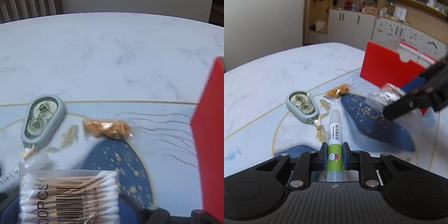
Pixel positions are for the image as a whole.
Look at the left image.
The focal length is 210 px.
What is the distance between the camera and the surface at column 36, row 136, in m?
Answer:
0.248 m
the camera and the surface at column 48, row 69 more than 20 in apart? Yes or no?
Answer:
No
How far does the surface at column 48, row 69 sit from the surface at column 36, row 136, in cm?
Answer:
14.8 cm
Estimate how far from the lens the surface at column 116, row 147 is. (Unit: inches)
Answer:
10.0 in
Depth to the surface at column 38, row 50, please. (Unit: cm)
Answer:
39.3 cm
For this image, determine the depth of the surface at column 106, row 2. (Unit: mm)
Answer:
1090 mm
